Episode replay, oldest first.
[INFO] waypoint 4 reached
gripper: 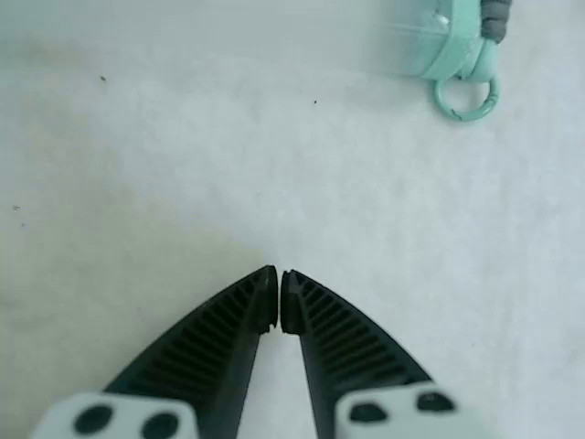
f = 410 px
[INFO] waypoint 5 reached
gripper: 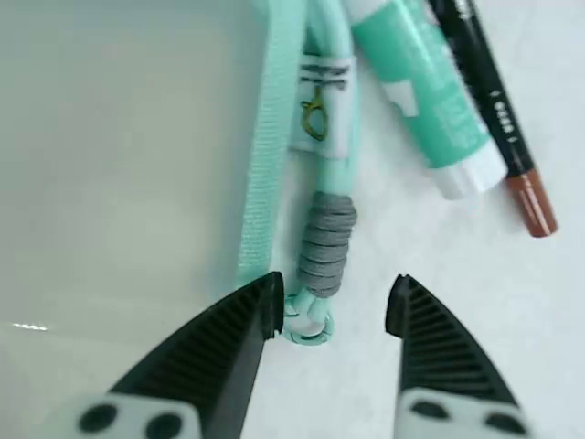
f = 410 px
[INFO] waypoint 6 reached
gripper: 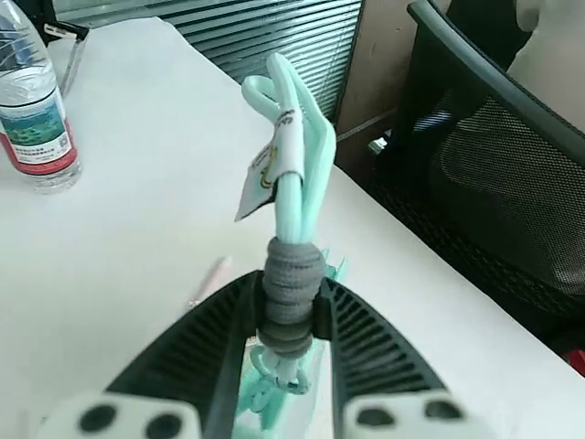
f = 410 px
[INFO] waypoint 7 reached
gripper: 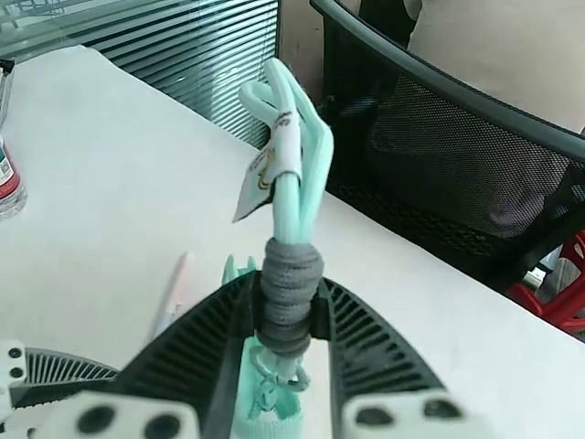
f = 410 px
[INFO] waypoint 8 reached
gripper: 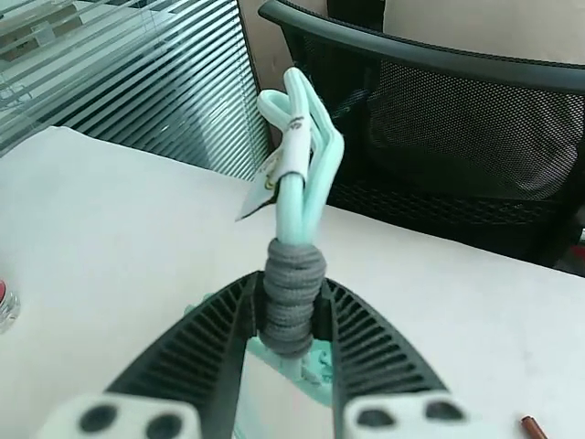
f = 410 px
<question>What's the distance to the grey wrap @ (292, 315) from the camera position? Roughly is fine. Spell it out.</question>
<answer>Thirteen centimetres</answer>
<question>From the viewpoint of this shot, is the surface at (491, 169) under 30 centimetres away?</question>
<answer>No</answer>
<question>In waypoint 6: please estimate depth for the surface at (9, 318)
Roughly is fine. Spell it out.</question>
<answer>Thirty-six centimetres</answer>
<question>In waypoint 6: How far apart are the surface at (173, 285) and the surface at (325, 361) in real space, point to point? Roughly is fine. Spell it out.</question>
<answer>Seventeen centimetres</answer>
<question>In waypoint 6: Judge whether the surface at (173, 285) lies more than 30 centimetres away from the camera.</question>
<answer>Yes</answer>
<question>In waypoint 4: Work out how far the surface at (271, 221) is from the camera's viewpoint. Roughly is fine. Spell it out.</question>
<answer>Fifteen centimetres</answer>
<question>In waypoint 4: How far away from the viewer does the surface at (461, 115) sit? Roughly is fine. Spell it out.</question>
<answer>Sixteen centimetres</answer>
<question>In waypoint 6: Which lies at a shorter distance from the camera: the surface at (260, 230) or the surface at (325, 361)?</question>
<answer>The surface at (325, 361)</answer>
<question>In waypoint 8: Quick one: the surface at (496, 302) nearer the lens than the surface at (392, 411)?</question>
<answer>No</answer>
